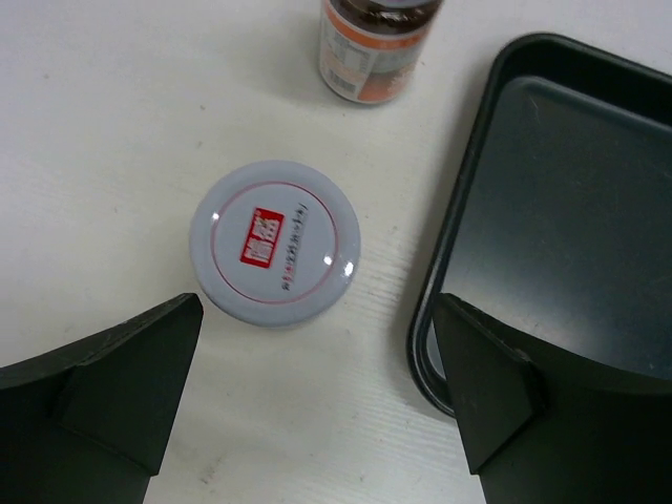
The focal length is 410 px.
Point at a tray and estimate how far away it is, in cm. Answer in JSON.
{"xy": [553, 242], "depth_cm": 25.2}
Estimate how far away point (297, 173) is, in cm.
15.3
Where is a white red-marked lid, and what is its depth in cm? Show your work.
Pixel: (276, 242)
Opposite edges: (190, 243), (359, 243)
Span in the image = 359 - 190 = 169 px
Physical span: about 6.1 cm
Depth = focal length * physical span / span in the image = 410 * 6.1 / 169 = 14.8 cm
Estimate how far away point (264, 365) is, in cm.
22.8
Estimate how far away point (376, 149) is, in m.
0.26
